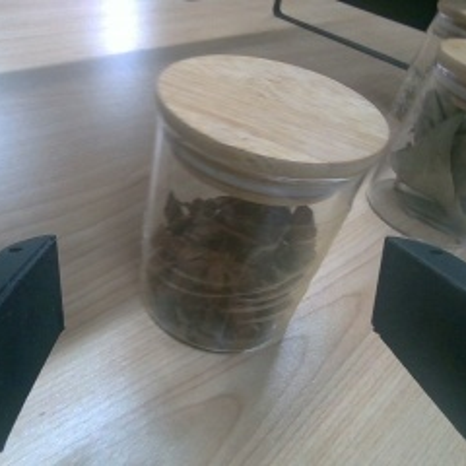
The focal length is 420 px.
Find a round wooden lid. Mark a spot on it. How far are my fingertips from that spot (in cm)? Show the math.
Where the fingertips would meet: pixel (218, 261), depth ~ 11.4 cm
Round wooden lid: pixel (274, 121), depth ~ 11.3 cm
Forward = object depth - fingertip depth = 11.3 - 11.4 = -0.1 cm
Right of the fingertips ~ 1.5 cm
Down from the fingertips ~ -3.8 cm
Total distance = sqrt(forward**2 + right**2 + down**2) = sqrt((-0.1)**2 + 1.5**2 + (-3.8)**2) = 4.1 cm
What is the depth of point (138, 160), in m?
0.243
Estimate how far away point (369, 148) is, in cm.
11.0
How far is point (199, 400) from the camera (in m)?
0.143
